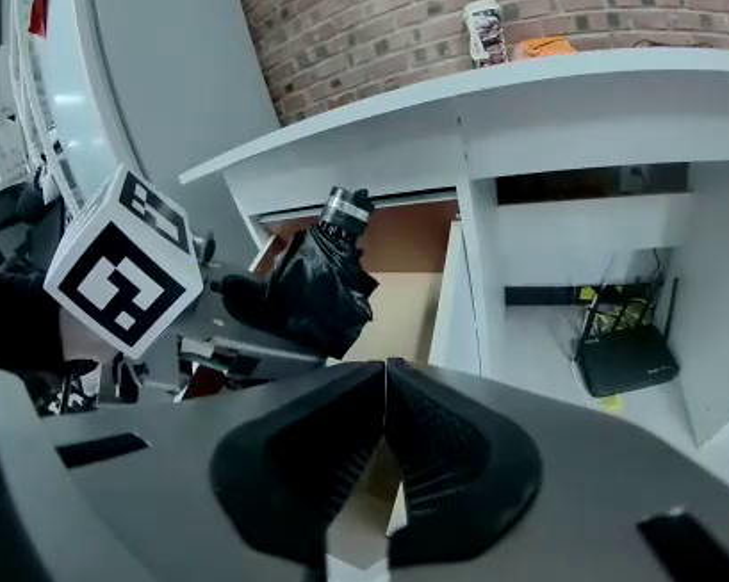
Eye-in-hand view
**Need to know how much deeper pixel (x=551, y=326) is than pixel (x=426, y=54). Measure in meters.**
0.232 m, approximately.

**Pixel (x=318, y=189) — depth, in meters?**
Roughly 0.276 m.

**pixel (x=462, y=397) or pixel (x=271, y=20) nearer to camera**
That's pixel (x=462, y=397).

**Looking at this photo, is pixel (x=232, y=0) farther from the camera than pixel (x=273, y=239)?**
Yes

